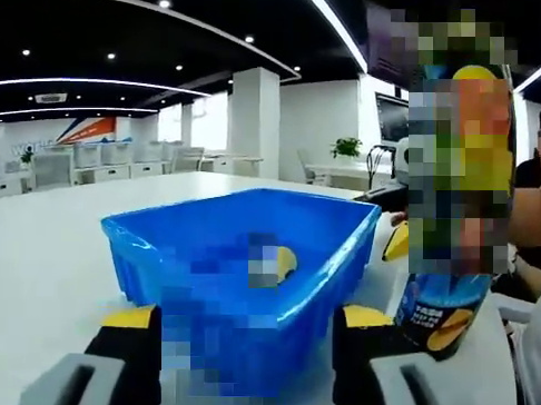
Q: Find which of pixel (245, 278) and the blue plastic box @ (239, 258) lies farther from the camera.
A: The blue plastic box @ (239, 258)
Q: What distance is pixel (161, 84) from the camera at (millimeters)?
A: 4629 millimeters
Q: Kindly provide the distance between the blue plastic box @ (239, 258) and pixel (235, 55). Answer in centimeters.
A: 458 centimeters
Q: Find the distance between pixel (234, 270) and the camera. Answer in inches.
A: 10 inches
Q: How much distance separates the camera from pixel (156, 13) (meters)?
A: 2.11 meters
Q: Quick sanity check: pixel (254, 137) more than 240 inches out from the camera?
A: No
